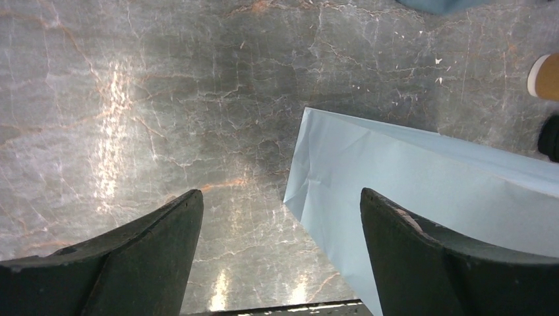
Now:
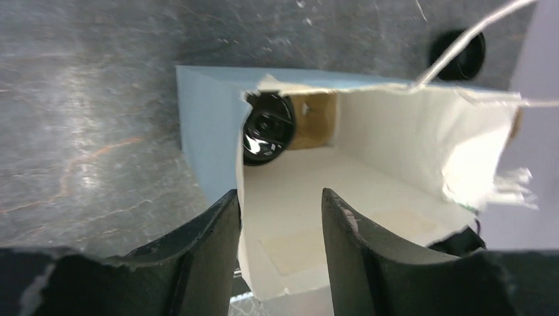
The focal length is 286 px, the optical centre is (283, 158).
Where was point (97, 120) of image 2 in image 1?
[208, 155]
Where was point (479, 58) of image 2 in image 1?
out of view
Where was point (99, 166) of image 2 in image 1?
hidden
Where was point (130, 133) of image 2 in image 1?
[236, 174]
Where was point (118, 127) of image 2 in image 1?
[226, 165]
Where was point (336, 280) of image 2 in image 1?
on the gripper
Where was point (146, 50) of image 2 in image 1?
[279, 85]
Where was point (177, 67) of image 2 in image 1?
[305, 109]
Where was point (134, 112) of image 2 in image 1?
[247, 151]
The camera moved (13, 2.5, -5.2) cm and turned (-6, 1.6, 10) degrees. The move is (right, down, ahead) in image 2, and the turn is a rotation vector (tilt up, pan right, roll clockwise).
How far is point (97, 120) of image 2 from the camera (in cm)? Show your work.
In image 1: (208, 155)
Lens distortion: small
Without the rotation = (208, 155) rotated by (6, -1.6, -10) degrees = (197, 139)
Parallax in x = 197 - 97 = 100 px
Pixels from centre = 197 - 283 = -86 px
Depth = (focal length · move right - pixels from centre · move ahead) / parallax = (286 · 13 - (-86) · (-5.2)) / 100 = (3718 - 447.2) / 100 = 3270.8 / 100 = 32.7 cm
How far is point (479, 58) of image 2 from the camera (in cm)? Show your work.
In image 1: out of view, so can't triangulate
Depth ≈ 51.5 cm
